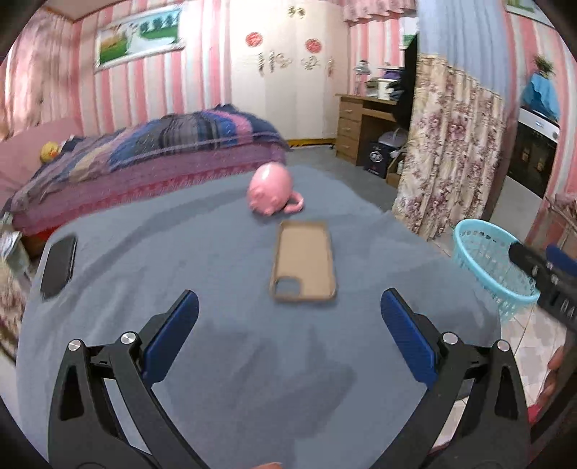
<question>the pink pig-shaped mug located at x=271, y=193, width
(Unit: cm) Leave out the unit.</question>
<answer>8.2</answer>
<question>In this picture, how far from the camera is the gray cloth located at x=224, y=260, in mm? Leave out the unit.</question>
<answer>298</answer>
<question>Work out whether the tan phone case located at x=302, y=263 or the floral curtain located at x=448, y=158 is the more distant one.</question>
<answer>floral curtain</answer>
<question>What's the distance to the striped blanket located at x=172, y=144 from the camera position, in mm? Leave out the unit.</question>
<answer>1022</answer>
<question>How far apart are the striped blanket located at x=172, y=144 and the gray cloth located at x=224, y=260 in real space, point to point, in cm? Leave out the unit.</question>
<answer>102.7</answer>
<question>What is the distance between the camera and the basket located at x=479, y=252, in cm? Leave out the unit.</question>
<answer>40.5</answer>
